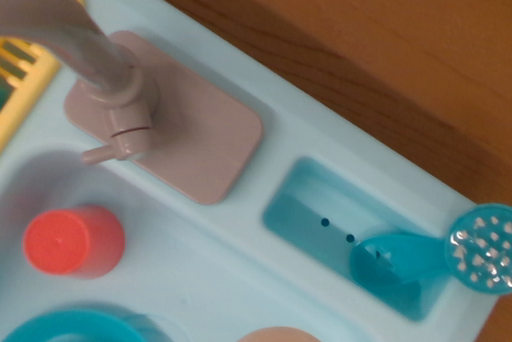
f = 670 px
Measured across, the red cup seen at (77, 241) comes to 3.2 centimeters.
